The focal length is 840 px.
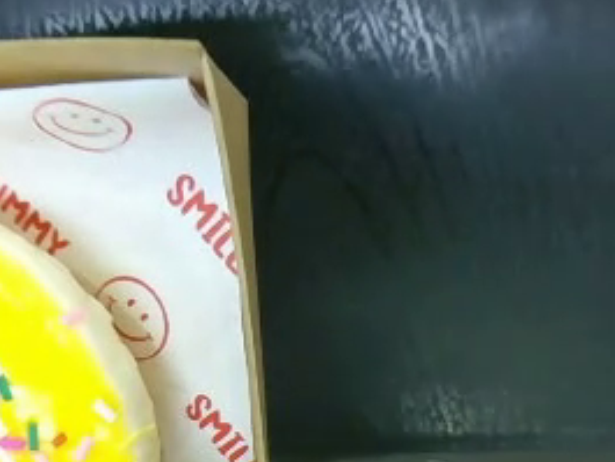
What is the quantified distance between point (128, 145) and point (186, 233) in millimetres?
18

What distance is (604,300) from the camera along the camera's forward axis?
0.900 feet

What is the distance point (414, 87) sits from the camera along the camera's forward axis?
0.842 feet

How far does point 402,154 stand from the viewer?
262 mm

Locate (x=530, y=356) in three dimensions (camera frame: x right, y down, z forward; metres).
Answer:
(0.077, 0.041, 0.279)

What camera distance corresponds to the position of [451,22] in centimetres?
25.2

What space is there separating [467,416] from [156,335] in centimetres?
16.7

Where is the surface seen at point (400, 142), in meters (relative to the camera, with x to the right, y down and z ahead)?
(0.029, -0.028, 0.261)

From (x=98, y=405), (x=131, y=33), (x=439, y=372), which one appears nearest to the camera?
(x=98, y=405)

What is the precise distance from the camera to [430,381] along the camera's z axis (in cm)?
28.2

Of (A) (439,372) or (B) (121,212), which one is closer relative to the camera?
(B) (121,212)

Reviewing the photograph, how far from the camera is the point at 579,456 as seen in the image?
287 millimetres

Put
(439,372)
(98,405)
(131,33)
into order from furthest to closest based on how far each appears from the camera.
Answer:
(439,372) → (131,33) → (98,405)

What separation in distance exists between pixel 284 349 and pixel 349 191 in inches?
2.27

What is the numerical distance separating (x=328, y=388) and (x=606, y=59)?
0.143 m

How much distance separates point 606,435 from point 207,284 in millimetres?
201

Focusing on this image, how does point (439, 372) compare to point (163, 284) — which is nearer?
point (163, 284)

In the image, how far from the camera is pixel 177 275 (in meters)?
0.143

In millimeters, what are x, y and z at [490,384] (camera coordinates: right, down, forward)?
(63, 51, 282)

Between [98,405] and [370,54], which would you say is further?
[370,54]

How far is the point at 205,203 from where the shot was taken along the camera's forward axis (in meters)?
0.139

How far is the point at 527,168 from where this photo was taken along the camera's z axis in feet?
0.863

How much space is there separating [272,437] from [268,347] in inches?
1.35
